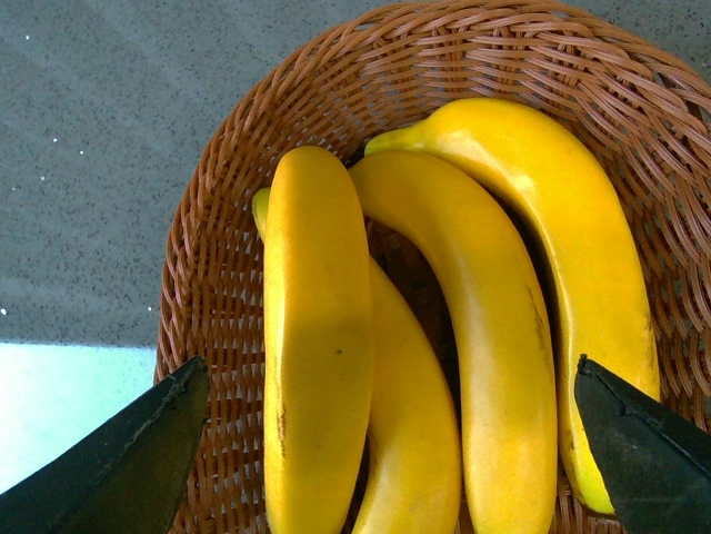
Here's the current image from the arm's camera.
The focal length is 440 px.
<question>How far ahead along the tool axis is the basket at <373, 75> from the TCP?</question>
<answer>Roughly 0.159 m ahead of the tips.</answer>
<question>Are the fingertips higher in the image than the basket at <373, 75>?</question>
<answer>No.</answer>
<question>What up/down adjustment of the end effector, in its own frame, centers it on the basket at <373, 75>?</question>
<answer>The gripper should go 0.045 m up.</answer>
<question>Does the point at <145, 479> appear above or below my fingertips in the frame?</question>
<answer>The point at <145, 479> appears below the fingertips in the frame.</answer>
